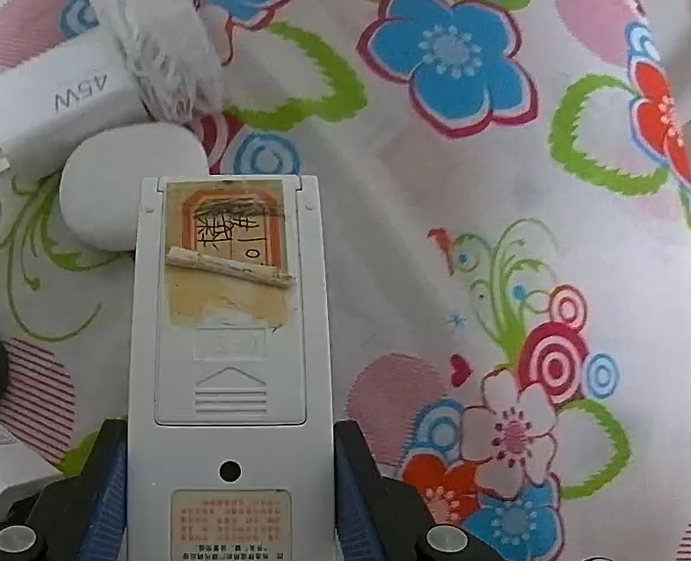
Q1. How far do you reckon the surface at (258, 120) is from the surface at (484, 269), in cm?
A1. I'd say 10.3 centimeters.

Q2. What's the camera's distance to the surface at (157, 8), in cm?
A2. It's 15.9 centimeters away.

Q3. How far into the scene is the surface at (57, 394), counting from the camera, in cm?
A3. Estimated at 16.6 centimeters.

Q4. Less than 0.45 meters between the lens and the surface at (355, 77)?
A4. Yep.

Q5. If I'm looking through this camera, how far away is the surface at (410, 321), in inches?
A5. 7.3 inches, roughly.

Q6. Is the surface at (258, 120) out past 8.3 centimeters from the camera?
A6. Yep.

